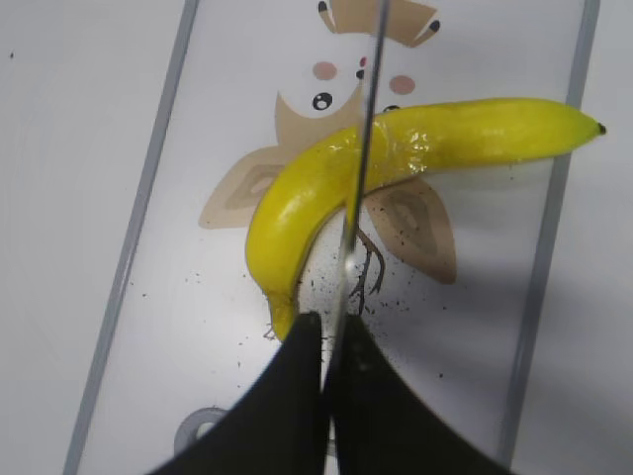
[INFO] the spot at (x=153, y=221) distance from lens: 274 millimetres
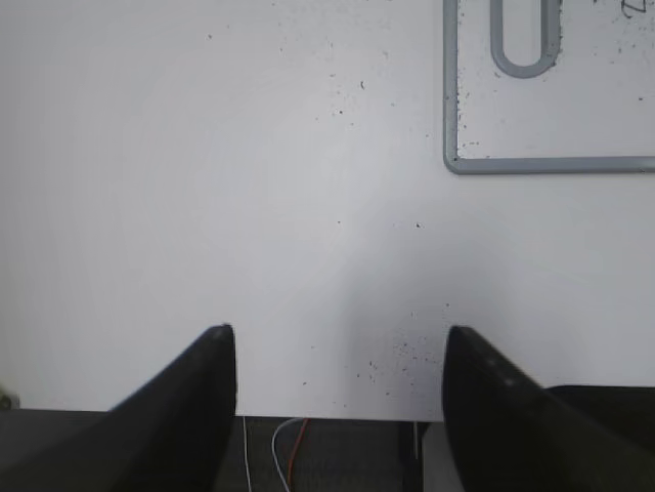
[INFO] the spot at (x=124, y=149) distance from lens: 337 millimetres
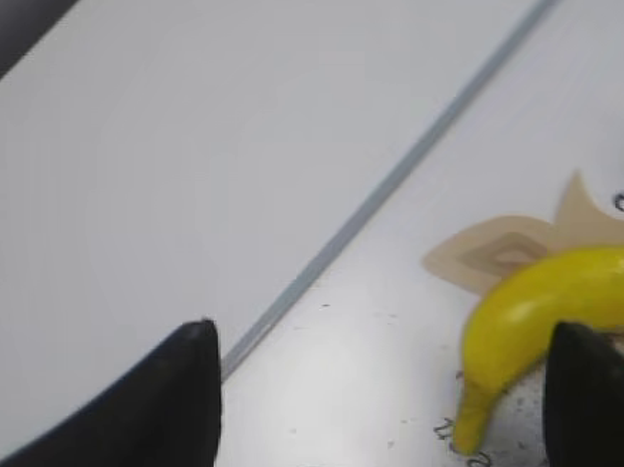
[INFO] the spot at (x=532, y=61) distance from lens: 334 millimetres
